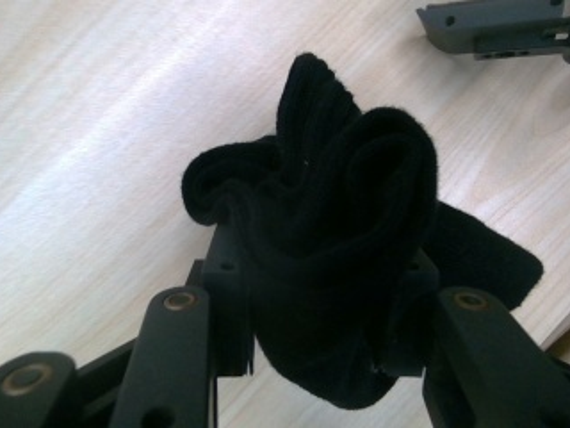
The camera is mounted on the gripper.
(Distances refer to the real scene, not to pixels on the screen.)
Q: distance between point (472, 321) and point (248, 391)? 10.5 centimeters
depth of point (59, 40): 11.8 centimeters
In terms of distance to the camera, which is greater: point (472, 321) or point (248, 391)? point (248, 391)
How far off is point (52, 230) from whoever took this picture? 12.4 centimeters
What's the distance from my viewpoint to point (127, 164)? 12.7 centimeters
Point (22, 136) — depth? 11.9 centimeters
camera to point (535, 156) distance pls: 16.3 centimeters
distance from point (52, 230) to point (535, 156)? 18.6 centimeters
